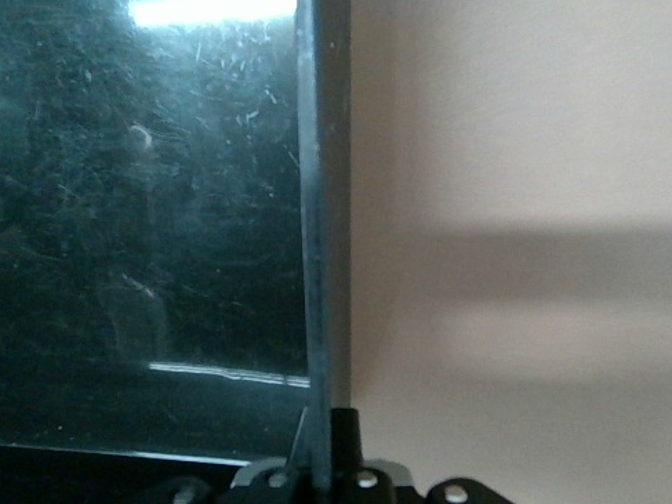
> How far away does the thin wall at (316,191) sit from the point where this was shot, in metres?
about 0.105 m
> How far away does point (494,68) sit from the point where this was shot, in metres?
about 0.198 m
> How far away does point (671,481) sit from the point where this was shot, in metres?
about 0.210 m
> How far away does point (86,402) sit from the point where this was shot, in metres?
about 0.234 m
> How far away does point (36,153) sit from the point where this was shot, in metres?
about 0.214 m
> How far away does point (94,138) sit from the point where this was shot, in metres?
about 0.209 m
